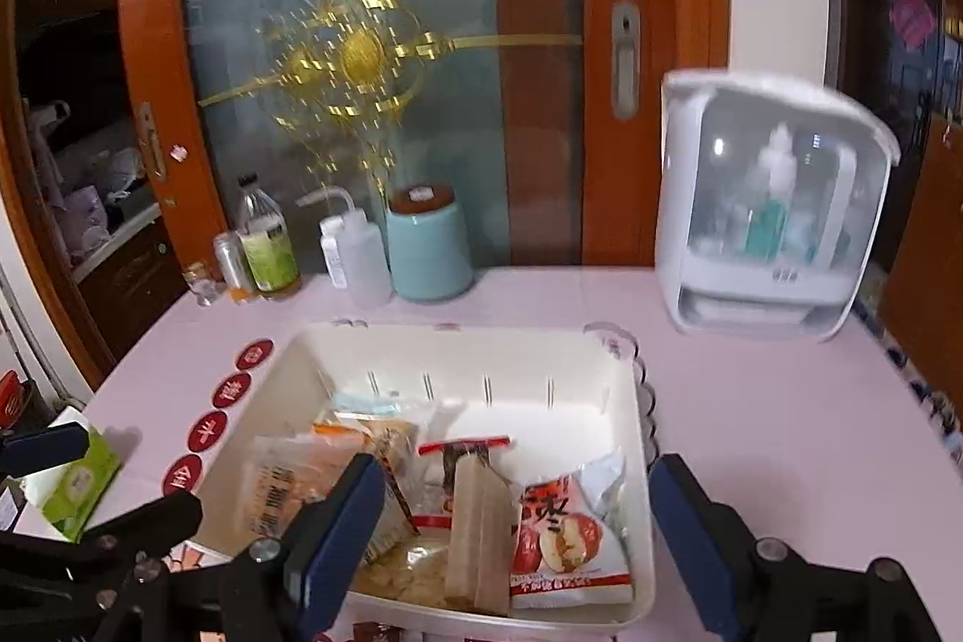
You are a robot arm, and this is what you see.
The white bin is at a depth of 16.2 inches.
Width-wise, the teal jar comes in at 4.0 inches.
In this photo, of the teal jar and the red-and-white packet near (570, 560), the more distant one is the teal jar.
